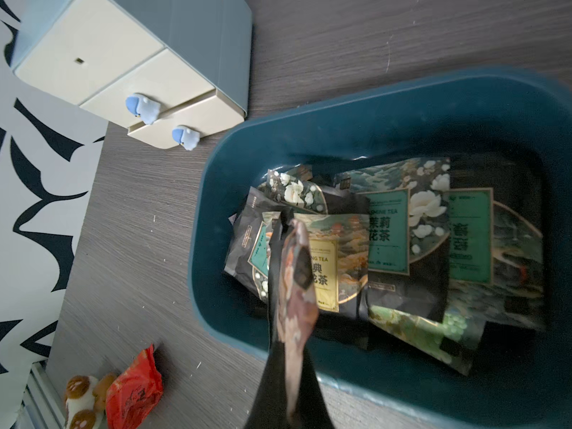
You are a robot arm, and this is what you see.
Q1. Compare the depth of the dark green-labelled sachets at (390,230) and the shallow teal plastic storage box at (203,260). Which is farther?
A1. shallow teal plastic storage box

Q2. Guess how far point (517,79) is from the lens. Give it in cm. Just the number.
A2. 10.9

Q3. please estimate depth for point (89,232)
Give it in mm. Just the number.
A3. 488

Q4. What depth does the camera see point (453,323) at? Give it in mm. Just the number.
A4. 137

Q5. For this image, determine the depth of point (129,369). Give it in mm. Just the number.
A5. 305

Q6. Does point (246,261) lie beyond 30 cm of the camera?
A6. No

